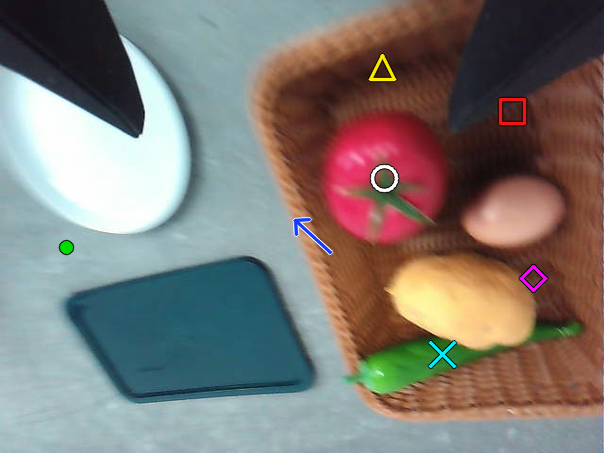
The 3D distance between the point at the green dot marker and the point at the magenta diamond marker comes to 444 millimeters.
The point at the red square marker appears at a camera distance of 279 millimeters.
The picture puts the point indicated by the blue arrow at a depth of 300 millimeters.
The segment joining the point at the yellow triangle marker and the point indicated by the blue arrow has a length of 115 millimeters.
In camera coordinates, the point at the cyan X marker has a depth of 331 millimeters.
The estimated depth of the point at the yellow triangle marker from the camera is 277 millimeters.
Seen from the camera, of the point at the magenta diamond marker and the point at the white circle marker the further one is the point at the magenta diamond marker.
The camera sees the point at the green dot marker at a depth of 459 millimeters.
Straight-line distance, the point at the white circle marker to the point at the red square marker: 105 millimeters.
